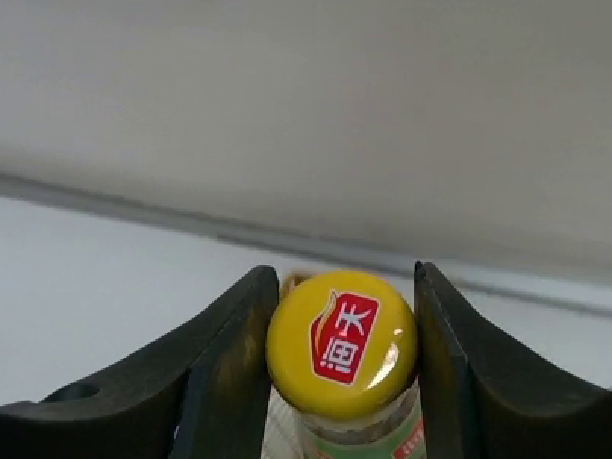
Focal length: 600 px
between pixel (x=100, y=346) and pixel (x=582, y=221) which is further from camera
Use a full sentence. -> Of pixel (x=100, y=346) and pixel (x=582, y=221), the camera is farther from pixel (x=100, y=346).
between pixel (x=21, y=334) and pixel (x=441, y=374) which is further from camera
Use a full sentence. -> Of pixel (x=21, y=334) and pixel (x=441, y=374), the camera is farther from pixel (x=21, y=334).
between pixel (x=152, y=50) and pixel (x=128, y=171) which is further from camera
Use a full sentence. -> Of pixel (x=152, y=50) and pixel (x=128, y=171), the camera is farther from pixel (x=128, y=171).
